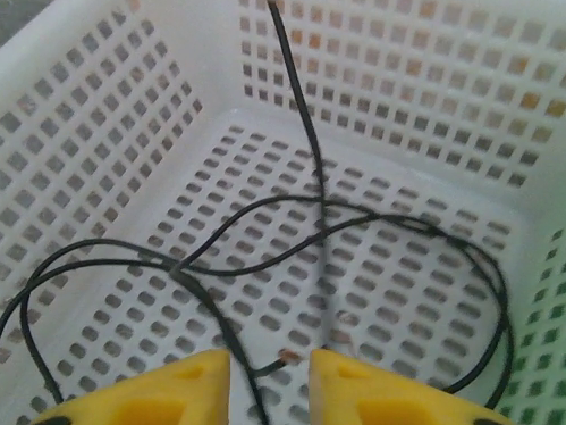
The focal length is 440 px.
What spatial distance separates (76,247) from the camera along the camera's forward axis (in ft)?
0.720

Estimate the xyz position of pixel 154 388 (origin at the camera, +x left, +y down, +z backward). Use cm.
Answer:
(2.1, 2.9, -7.3)

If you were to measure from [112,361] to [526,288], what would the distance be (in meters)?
0.193

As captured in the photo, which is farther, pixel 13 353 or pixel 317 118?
pixel 317 118

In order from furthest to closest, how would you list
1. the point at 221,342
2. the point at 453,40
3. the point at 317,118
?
the point at 317,118 > the point at 221,342 > the point at 453,40

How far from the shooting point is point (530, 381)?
162 millimetres

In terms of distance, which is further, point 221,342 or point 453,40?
point 221,342

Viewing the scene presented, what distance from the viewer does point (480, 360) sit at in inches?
7.50

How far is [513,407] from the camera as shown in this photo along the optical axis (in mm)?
164

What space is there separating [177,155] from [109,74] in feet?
0.203

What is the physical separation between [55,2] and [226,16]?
85 millimetres

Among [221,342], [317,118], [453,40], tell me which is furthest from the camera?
[317,118]

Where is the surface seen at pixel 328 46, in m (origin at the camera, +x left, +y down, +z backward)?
(-0.023, -0.084, -0.223)

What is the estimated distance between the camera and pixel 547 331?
0.168 m

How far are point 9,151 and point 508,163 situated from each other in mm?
228

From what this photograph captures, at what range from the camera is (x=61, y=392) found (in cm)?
20.3

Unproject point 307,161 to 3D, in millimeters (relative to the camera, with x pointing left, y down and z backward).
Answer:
(-14, -29, -255)

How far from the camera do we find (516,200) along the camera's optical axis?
8.72 inches

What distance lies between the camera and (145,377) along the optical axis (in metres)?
0.076

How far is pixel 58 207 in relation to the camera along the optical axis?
20.9 centimetres

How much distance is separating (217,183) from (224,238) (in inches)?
1.41

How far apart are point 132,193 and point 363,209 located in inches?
4.95

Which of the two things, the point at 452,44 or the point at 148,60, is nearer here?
the point at 452,44
